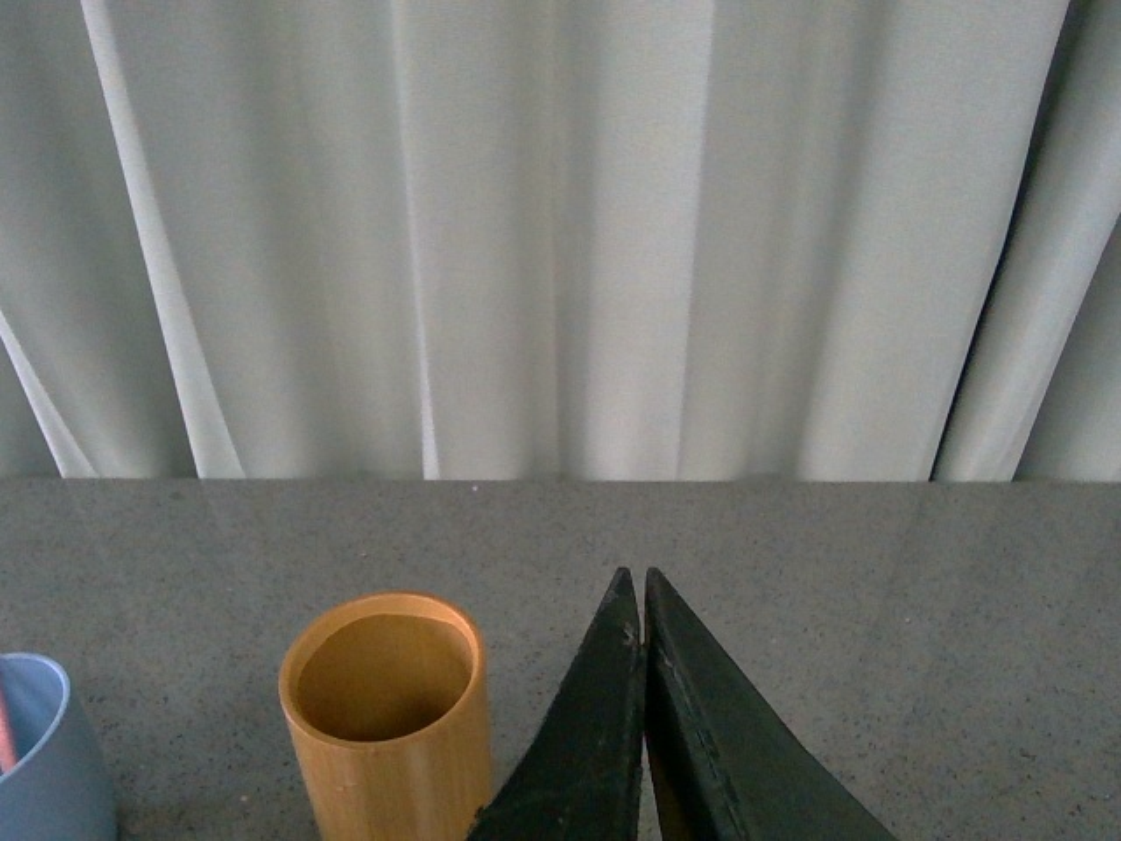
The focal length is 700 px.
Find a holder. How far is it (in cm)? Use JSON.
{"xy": [391, 715], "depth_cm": 32.9}
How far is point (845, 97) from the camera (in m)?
0.463
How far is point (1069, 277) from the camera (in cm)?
50.3
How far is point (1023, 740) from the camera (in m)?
0.393
